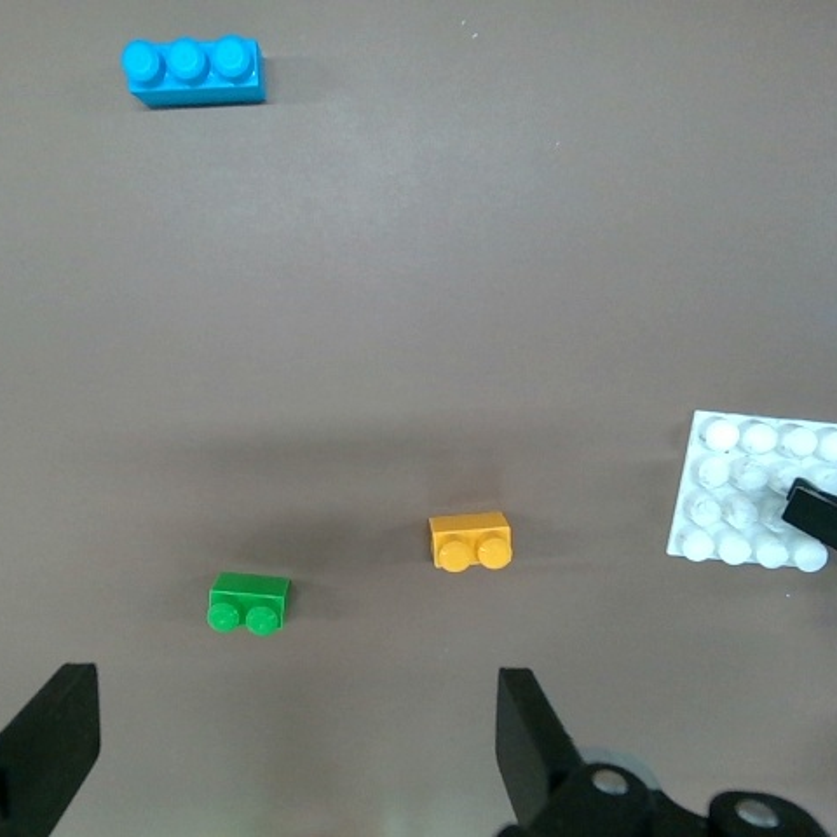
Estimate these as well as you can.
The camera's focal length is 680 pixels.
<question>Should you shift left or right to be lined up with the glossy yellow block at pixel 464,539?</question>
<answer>right</answer>
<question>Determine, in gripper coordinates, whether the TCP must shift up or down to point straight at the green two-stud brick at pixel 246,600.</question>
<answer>down</answer>
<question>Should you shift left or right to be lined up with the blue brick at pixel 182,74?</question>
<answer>left</answer>
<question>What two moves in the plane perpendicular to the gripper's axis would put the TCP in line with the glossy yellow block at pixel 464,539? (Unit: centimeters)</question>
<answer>right by 10.7 cm, down by 6.2 cm</answer>
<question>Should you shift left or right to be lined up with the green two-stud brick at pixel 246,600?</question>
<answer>left</answer>
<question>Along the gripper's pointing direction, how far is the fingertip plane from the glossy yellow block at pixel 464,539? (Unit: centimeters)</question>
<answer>about 37.4 cm</answer>
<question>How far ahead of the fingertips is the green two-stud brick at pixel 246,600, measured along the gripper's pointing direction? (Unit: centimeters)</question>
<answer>about 38.5 cm</answer>
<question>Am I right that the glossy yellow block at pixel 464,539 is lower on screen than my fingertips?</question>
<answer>no</answer>
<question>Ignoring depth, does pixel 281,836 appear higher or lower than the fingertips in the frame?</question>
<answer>lower</answer>
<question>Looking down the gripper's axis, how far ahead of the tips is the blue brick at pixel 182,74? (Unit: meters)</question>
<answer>about 0.331 m</answer>
